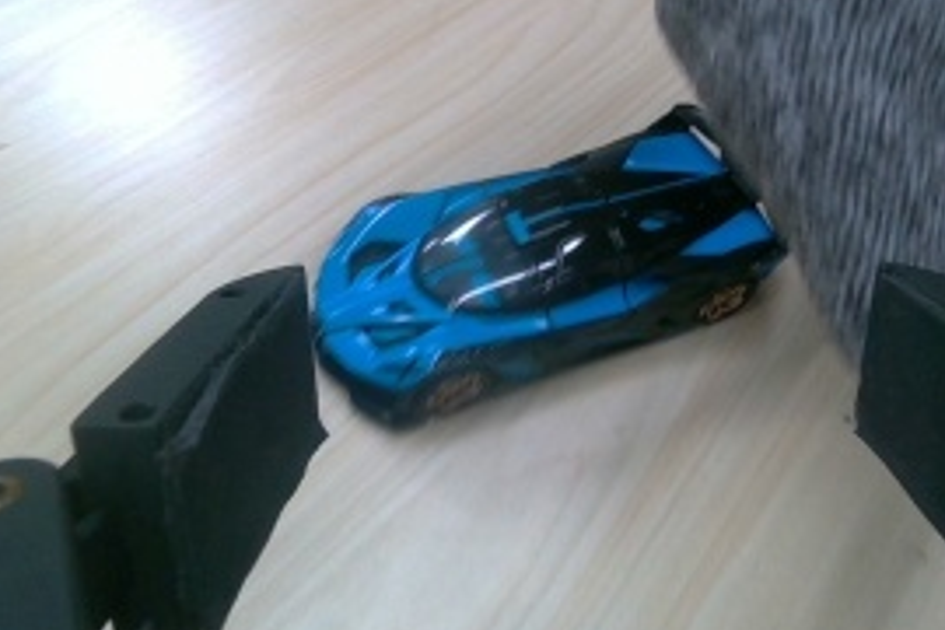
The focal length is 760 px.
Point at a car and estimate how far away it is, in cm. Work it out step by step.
Location: (495, 278)
Opposite edges: (510, 178), (573, 363)
Span in pixels = √((573 − 510)² + (363 − 178)²) = 195 px
Physical span ≈ 6.2 cm
Depth = focal length × physical span ÷ span in pixels = 760 × 6.2 ÷ 195 = 24.2 cm
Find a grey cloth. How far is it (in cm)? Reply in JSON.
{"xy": [929, 85], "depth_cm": 16.4}
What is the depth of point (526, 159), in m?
0.288
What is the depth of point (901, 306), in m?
0.083
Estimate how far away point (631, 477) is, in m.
0.213
